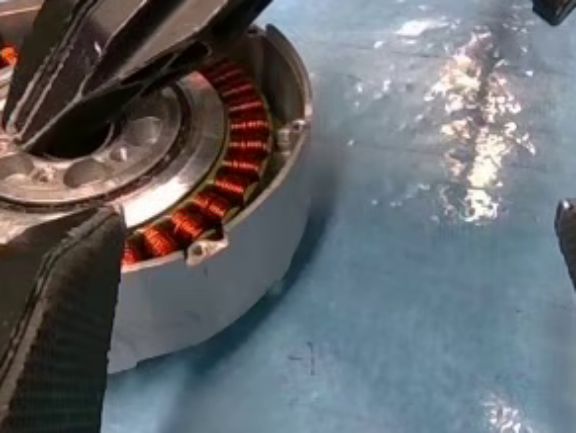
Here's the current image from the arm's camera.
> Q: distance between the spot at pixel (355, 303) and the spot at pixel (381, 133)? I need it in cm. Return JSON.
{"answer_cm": 5.2}
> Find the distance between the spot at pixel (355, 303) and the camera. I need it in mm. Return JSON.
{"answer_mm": 158}
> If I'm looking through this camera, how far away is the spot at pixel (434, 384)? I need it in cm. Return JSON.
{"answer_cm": 14.5}
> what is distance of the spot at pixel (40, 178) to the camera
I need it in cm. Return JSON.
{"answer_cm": 13.6}
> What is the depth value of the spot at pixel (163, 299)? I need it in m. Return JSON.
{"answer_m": 0.131}
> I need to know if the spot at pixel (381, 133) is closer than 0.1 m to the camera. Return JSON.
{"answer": false}
